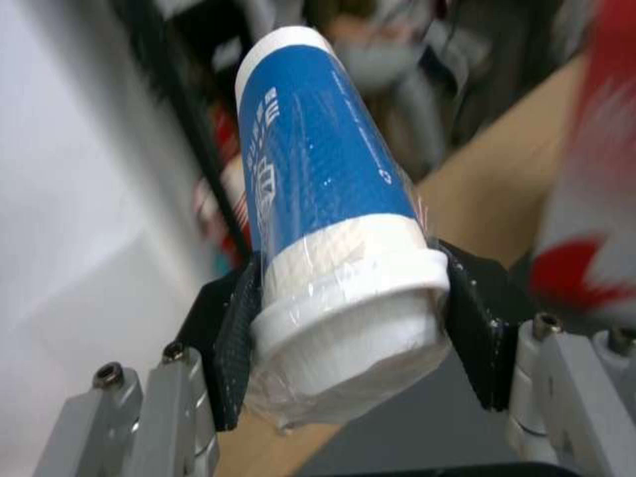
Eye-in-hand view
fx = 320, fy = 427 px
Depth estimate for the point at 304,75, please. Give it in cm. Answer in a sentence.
The estimated depth of the point at 304,75 from the camera is 14.6 cm.
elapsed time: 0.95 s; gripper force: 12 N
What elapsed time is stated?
0.95 s
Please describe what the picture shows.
A gripper with dark pads holds a plastic-wrapped, blue and white stack of paper cups at a tilt in front of a blurred indoor background.
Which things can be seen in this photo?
A wrapped stack of paper cups, two gripper fingers, a red and white object, and a blurred background are in view.
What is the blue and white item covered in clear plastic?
A stack of paper cups
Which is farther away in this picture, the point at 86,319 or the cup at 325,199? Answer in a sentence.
Given the point at 86,319 and the cup at 325,199, the farther one from the lens is the point at 86,319.
